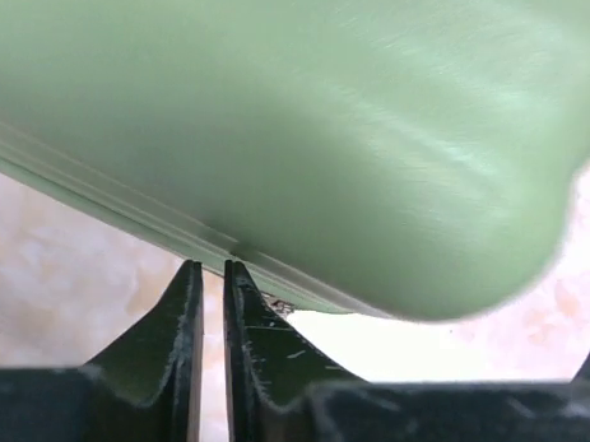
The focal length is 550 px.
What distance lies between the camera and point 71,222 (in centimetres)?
32.7

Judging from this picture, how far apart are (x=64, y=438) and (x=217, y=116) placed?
79 millimetres

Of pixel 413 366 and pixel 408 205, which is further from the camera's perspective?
pixel 413 366

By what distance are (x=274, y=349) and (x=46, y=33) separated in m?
0.071

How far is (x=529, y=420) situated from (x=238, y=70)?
0.259ft

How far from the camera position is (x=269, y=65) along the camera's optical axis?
0.326ft

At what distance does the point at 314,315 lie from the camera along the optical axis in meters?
0.348

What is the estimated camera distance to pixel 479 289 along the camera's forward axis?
0.363 feet

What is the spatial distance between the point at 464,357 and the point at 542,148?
0.882 ft

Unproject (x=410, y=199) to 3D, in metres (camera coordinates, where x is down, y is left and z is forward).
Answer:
(-0.004, -0.021, 0.105)

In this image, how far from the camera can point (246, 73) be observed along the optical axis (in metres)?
0.099

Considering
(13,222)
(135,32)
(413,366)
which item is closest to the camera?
(135,32)

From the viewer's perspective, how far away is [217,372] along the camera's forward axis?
85 mm

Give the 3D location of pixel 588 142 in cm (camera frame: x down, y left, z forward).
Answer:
(-1.6, -6.0, 12.3)

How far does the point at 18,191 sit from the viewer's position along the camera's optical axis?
1.061 feet

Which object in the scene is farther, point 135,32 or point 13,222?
point 13,222

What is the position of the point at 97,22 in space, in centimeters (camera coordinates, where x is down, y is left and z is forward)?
(-3.7, 3.6, 9.6)

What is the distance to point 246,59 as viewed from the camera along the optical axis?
0.099 m

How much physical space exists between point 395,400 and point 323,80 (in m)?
0.076

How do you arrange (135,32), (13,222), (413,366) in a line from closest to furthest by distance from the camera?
(135,32) → (13,222) → (413,366)

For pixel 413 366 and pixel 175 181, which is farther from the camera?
pixel 413 366

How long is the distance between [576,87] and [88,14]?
3.81 inches

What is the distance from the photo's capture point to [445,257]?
0.355ft
